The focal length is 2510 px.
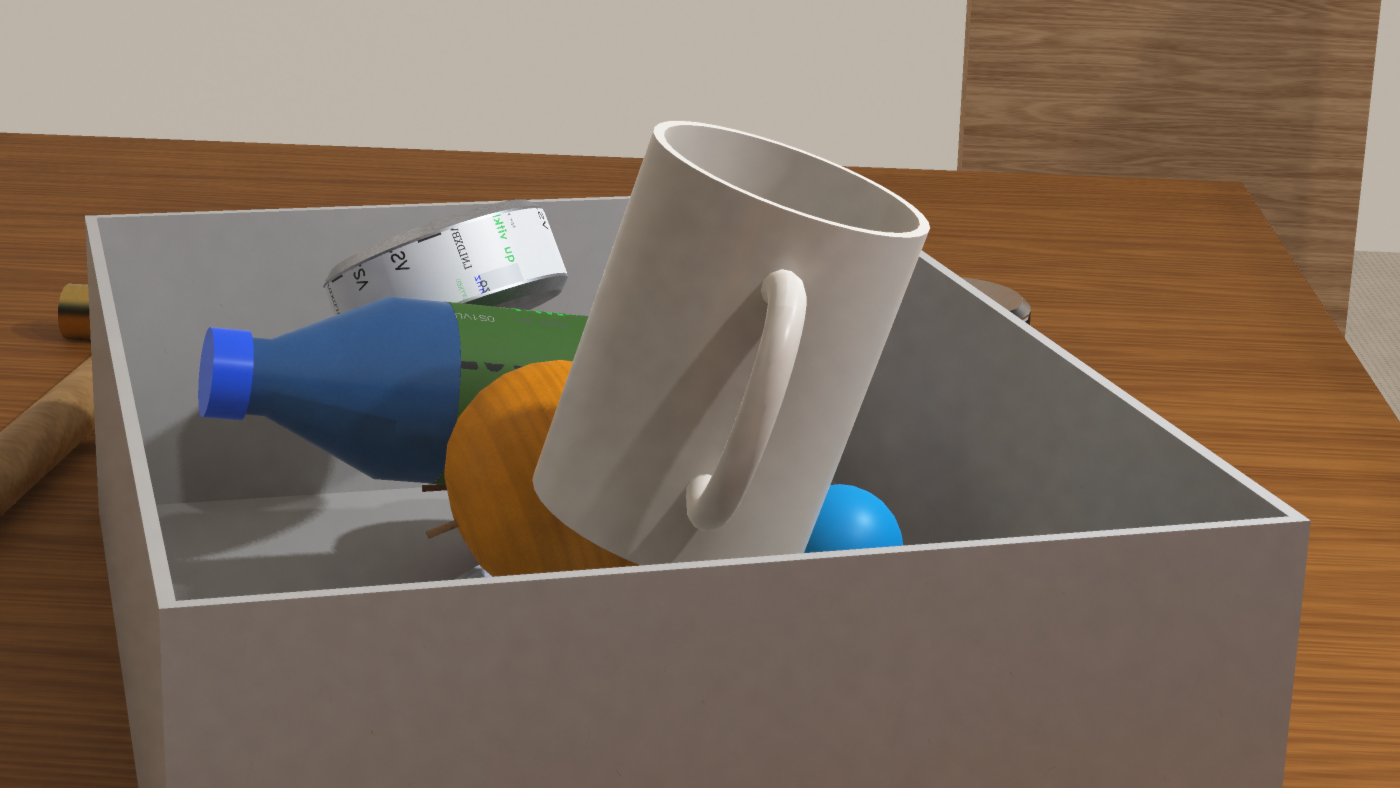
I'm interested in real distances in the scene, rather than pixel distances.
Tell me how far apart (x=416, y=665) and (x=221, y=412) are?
0.241 m

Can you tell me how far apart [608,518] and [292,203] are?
2.788ft

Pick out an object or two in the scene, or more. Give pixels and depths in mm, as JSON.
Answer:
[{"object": "can", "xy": [458, 262], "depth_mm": 876}]

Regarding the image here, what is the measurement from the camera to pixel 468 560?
94.2 centimetres

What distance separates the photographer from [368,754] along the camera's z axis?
61.2 centimetres

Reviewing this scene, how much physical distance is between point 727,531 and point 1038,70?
140.9 cm

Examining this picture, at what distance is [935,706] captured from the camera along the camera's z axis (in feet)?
2.138

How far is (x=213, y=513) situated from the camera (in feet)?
3.225

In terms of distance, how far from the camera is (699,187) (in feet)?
2.193

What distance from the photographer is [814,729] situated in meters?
0.644

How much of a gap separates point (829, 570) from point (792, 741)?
0.154 ft

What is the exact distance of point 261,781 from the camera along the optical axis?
1.991ft

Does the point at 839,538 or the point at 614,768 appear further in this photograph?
the point at 839,538

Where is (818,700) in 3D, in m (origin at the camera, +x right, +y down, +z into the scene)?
(0.030, 0.078, 0.642)

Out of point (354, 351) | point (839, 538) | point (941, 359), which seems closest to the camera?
point (839, 538)

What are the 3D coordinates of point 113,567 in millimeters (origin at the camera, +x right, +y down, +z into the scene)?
(-202, 60, 866)

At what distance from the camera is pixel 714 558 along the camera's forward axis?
694 millimetres

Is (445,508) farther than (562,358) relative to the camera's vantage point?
Yes
